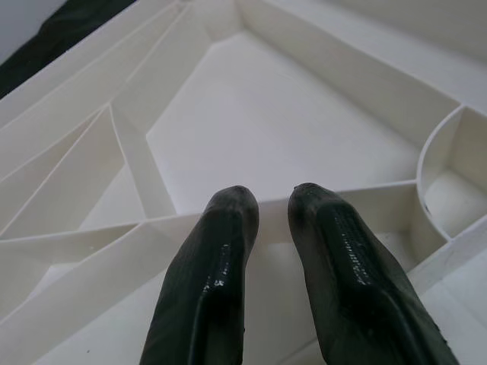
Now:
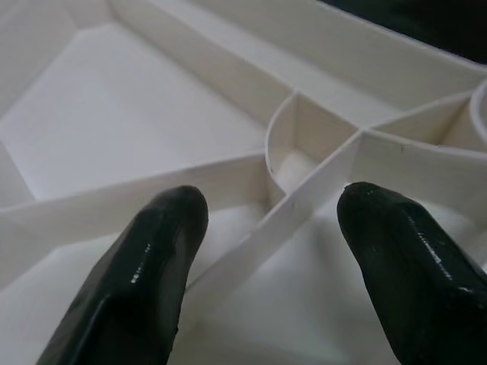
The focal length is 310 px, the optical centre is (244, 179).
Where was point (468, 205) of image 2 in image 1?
out of view
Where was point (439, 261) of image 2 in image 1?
on the gripper
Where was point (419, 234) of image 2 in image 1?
on the gripper
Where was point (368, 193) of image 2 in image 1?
on the gripper
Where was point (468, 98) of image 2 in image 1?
out of view
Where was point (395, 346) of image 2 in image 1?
on the gripper
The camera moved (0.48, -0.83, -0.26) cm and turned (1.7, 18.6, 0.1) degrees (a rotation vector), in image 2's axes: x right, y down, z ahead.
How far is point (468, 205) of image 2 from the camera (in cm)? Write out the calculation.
Same point in image 1: out of view, so can't triangulate
Depth ≈ 10.3 cm
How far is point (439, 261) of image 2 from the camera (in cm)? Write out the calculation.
Same point in image 1: it moves with the camera, so can't triangulate
Depth ≈ 5.8 cm
